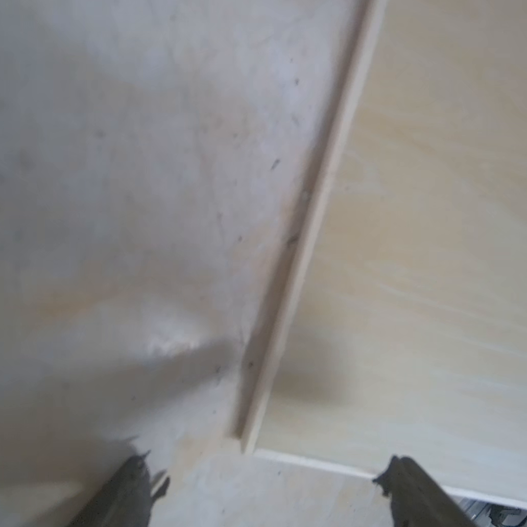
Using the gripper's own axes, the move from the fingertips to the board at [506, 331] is 9.3 centimetres to the right, 1.1 centimetres up and 4.5 centimetres forward.
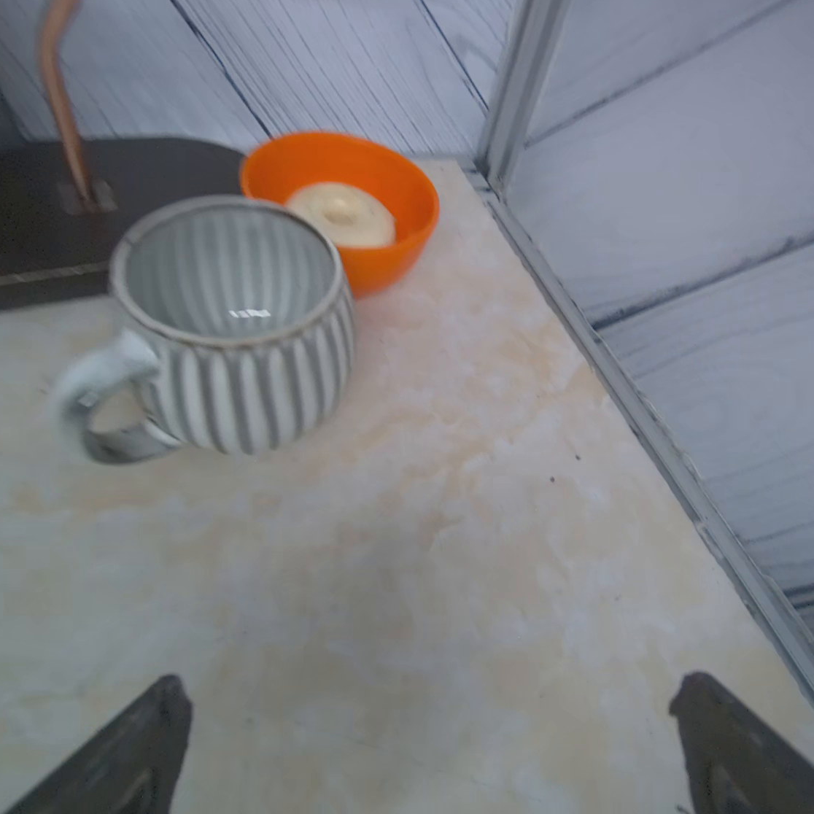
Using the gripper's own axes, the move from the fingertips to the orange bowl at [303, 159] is 9.2 centimetres to the left, 7.7 centimetres up and 29.1 centimetres forward.
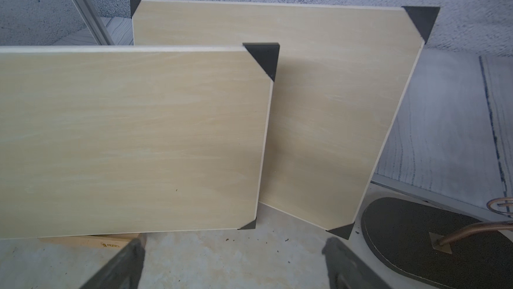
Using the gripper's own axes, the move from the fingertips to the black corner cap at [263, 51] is 2.1 centimetres to the right, 6.8 centimetres up and 10.9 centimetres forward.
